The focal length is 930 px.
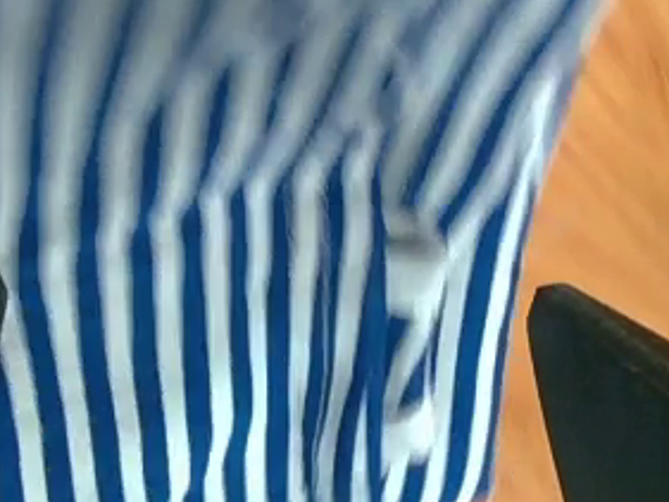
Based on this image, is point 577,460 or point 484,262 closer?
point 577,460

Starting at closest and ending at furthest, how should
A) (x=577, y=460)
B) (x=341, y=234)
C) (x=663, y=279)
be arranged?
(x=577, y=460) < (x=341, y=234) < (x=663, y=279)

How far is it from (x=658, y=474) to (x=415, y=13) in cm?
8.9

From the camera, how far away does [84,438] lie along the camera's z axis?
0.17m

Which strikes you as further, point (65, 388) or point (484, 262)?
point (484, 262)

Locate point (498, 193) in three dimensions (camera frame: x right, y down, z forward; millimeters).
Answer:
(33, -12, 191)

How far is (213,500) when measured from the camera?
18.9 cm

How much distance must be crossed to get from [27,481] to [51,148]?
6.4 cm

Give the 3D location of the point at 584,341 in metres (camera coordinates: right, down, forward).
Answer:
(0.033, 0.012, 0.127)

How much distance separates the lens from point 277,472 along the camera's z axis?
0.19 metres

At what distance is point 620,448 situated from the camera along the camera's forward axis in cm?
11.5

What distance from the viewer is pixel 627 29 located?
0.22 m

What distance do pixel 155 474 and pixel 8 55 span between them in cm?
8.9

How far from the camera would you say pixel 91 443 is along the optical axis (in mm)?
169

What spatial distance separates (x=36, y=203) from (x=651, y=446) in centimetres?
9.2

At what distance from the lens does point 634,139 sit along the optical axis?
241mm

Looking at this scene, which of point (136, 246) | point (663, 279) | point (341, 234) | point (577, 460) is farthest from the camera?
point (663, 279)

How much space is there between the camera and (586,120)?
0.23 meters

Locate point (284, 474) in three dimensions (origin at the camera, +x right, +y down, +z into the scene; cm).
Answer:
(-1.1, 4.6, 19.5)

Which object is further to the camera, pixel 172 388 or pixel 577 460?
pixel 172 388

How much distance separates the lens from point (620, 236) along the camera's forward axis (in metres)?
0.26

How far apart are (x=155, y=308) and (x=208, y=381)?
21 mm

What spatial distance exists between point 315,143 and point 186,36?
0.04m
